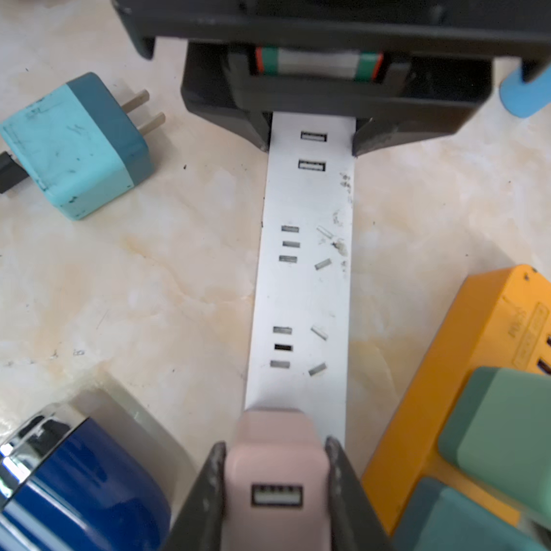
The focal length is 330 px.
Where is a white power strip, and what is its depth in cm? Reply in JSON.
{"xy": [297, 372], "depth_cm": 13.0}
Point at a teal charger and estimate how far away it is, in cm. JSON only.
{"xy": [73, 138], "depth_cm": 13.1}
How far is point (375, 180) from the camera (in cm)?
18.8
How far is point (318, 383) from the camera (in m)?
0.129
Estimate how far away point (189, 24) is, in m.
0.070
